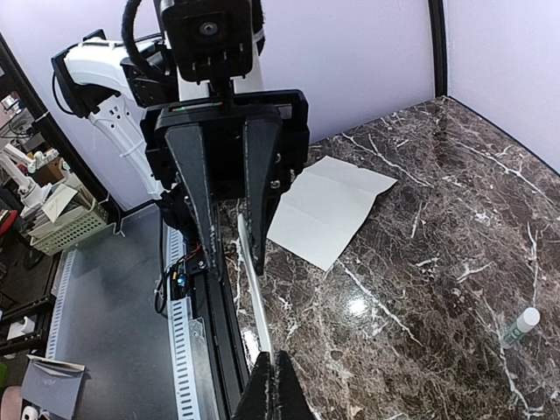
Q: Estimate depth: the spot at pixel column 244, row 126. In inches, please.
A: 6.0 in
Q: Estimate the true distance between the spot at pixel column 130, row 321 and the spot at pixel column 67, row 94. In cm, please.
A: 42.7 cm
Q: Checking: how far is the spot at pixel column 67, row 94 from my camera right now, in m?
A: 0.366 m
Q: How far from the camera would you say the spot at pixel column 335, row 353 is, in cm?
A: 38.1 cm
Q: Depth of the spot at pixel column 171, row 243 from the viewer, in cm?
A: 63.6 cm
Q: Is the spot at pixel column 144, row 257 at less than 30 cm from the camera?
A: no
